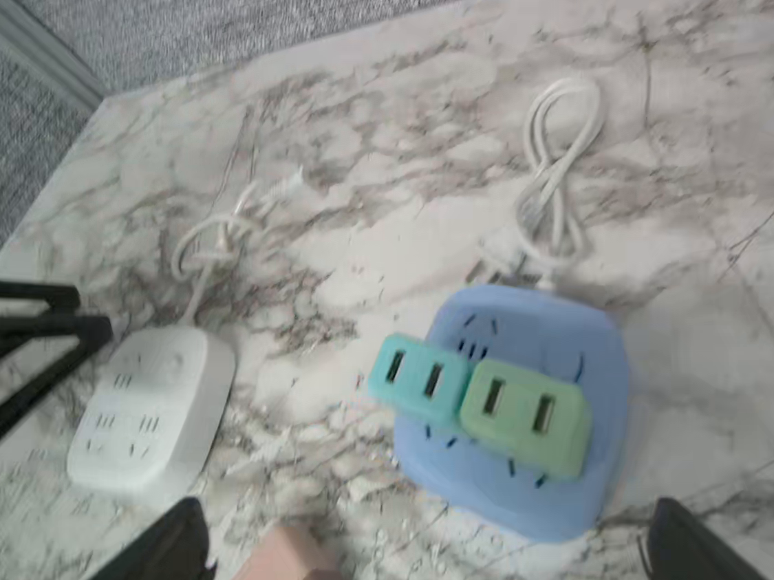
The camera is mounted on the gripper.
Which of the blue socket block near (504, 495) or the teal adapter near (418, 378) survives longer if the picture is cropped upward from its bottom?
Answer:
the teal adapter
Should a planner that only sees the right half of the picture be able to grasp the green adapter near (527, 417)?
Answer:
yes
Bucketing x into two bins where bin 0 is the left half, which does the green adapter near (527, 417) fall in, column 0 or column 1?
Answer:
column 1
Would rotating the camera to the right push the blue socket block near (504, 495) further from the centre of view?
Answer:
no
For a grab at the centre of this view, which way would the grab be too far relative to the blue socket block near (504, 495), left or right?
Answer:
left
